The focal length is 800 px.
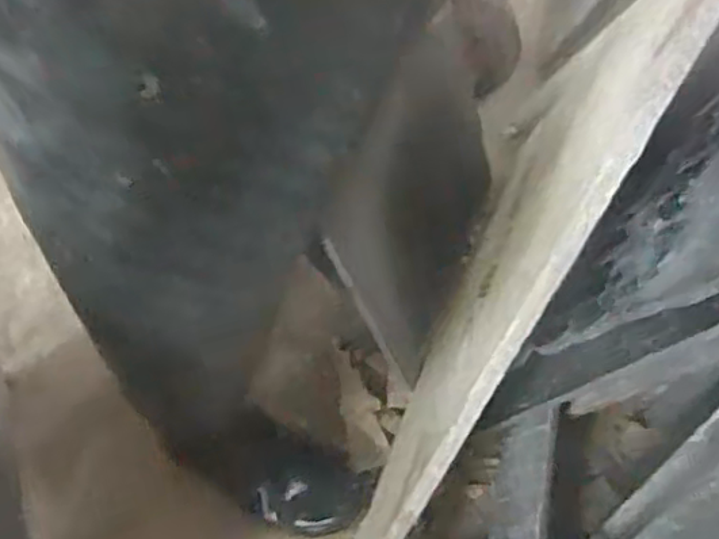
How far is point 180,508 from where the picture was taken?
2.802 feet

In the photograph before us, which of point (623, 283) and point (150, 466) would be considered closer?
point (623, 283)

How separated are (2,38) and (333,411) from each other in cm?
52.1

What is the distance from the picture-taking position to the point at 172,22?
1.550 ft

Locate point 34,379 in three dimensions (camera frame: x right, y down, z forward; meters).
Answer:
(-0.362, 0.125, 0.922)

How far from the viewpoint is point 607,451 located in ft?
2.68

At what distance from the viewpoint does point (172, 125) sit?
1.654 feet

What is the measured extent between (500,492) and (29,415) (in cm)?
51.9

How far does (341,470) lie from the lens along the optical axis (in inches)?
32.57

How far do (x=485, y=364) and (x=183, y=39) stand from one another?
0.32m

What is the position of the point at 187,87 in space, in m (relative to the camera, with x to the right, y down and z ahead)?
(-0.103, -0.109, 0.494)

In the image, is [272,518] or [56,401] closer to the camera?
[272,518]

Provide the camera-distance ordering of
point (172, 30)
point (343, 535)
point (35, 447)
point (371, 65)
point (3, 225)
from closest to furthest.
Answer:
point (172, 30) → point (371, 65) → point (343, 535) → point (35, 447) → point (3, 225)

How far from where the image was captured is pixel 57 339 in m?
0.95

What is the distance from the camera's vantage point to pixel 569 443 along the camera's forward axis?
2.668ft

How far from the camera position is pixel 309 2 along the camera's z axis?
508mm

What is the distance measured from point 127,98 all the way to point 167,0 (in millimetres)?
60

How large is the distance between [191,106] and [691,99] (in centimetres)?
38.6

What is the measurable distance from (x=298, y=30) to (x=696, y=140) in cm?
30.8

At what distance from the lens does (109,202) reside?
525 mm

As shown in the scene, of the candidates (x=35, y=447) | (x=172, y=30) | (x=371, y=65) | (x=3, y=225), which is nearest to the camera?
(x=172, y=30)

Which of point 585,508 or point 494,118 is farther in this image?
point 494,118

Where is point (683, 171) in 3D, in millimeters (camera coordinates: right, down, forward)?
(242, -73, 581)
